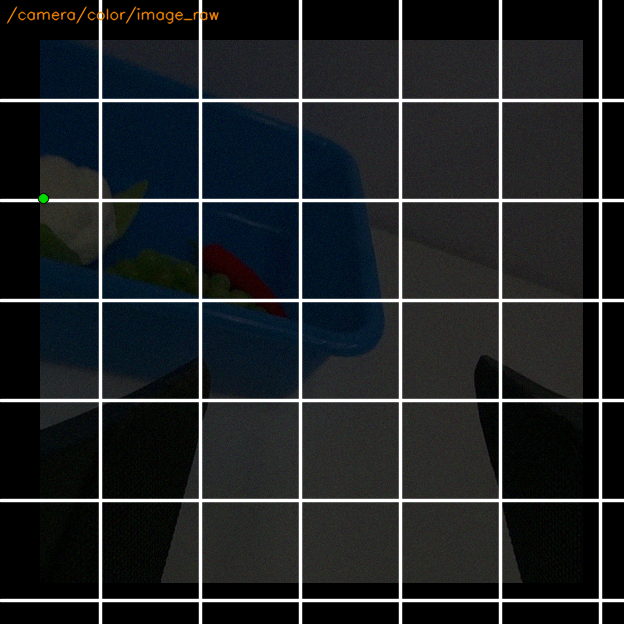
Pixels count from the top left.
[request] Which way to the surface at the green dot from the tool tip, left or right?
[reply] left
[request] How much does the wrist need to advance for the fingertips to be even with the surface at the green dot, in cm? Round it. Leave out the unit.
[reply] 20
